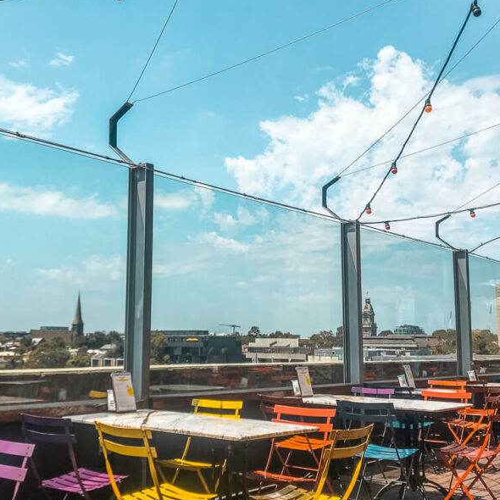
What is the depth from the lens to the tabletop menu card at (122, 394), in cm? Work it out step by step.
Opposite edges: (120, 371), (126, 411)
True span across the line of sight ≈ 31.2 cm
Span in pixels = sqrt((126 - 120)^2 + (411 - 371)^2) = 40 px
Focal length ≈ 620 px
Depth = focal length * true span / span in pixels = 620 * 31.2 / 40 = 483.6 cm
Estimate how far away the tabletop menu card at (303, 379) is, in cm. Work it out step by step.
Opposite edges: (301, 366), (307, 397)
True span across the line of sight ≈ 32.6 cm
Span in pixels = sqrt((307 - 301)^2 + (397 - 366)^2) = 32 px
Depth = focal length * true span / span in pixels = 620 * 32.6 / 32 = 631.6 cm
